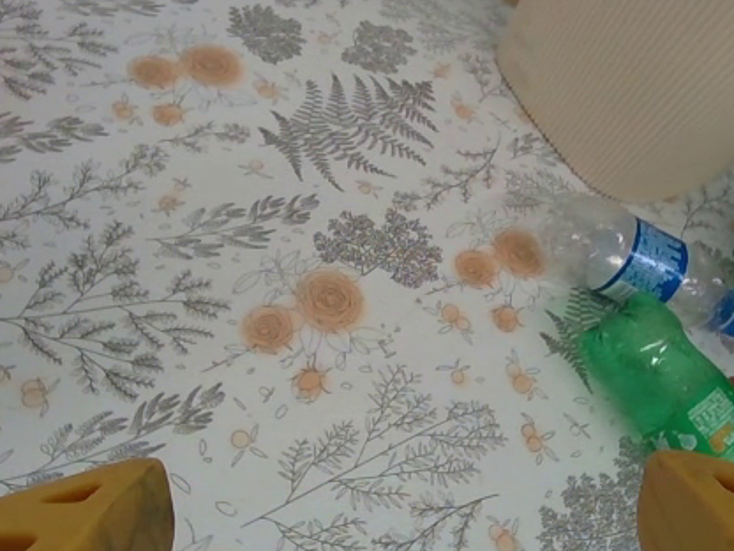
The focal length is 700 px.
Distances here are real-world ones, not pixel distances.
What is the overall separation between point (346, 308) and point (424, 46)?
10.38 inches

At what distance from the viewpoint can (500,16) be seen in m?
0.624

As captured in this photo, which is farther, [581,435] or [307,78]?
[307,78]

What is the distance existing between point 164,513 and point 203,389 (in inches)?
10.88

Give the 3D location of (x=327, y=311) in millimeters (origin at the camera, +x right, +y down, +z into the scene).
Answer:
(-23, 21, 411)

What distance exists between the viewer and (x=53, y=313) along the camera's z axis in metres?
0.361

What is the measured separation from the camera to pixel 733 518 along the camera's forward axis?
0.071 m

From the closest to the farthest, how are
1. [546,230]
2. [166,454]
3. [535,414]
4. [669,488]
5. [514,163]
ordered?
[669,488] → [166,454] → [535,414] → [546,230] → [514,163]

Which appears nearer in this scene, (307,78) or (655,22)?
(655,22)

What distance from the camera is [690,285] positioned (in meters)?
0.447

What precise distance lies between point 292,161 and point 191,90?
8.4cm

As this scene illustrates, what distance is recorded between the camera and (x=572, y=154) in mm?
536

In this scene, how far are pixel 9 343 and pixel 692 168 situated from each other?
0.467 meters

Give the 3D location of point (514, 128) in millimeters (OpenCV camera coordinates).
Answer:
(119, -119, 549)

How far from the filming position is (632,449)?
429 millimetres

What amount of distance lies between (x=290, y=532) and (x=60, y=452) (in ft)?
0.372

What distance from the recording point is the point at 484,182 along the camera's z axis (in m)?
0.506

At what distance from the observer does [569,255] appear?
0.454m

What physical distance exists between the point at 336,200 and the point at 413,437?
0.160 metres

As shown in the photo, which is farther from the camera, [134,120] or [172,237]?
[134,120]

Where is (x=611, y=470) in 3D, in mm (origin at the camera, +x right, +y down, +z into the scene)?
(146, 116, 416)

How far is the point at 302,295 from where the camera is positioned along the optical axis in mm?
412

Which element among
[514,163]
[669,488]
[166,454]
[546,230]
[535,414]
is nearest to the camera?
[669,488]
